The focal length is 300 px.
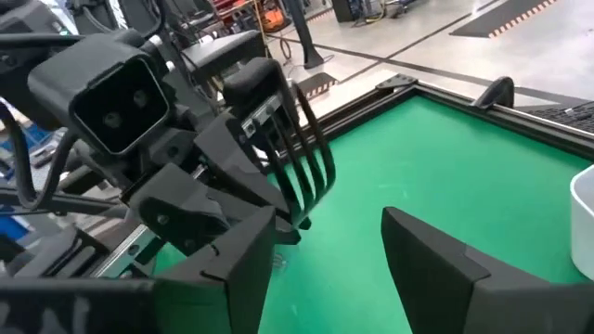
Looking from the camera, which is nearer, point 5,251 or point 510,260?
point 510,260

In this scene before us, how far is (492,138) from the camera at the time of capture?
0.401 m

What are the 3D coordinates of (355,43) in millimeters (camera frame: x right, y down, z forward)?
(664, -1569, 3742)

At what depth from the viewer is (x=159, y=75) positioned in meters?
0.161

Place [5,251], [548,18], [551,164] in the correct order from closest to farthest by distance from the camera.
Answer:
[551,164], [5,251], [548,18]

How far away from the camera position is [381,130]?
51.3cm

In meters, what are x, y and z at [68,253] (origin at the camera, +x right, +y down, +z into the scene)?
(-0.117, 0.042, 0.150)

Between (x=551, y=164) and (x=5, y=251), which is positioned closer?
(x=551, y=164)

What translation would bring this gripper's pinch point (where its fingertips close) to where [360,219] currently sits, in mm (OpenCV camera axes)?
(63, 44, 268)

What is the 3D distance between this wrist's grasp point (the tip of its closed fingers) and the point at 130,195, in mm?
113

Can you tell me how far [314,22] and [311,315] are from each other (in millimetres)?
5656

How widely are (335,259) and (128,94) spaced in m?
0.270

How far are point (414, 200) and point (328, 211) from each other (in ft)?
0.365

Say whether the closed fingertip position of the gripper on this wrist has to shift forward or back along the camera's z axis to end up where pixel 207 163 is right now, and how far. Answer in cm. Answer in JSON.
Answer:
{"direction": "forward", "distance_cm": 6.6}

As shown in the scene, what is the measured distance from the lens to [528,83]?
1.884 metres

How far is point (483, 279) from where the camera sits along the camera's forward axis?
5.9 centimetres

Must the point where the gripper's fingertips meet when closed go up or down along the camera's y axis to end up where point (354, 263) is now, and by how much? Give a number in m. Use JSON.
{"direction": "down", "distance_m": 0.085}

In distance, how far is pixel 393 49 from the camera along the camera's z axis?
10.274ft

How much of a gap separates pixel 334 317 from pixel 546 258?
0.645ft

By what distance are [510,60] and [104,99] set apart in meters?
2.707

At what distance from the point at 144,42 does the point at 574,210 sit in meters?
0.308

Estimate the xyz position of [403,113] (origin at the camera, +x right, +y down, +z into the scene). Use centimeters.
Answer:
(17.8, -9.7, 52.7)

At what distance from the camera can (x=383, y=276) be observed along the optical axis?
1.002ft

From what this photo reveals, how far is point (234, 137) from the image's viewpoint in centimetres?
17.8

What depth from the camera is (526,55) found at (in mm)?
2154

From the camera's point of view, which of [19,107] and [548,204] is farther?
[548,204]

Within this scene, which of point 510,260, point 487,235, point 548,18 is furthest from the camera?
point 548,18
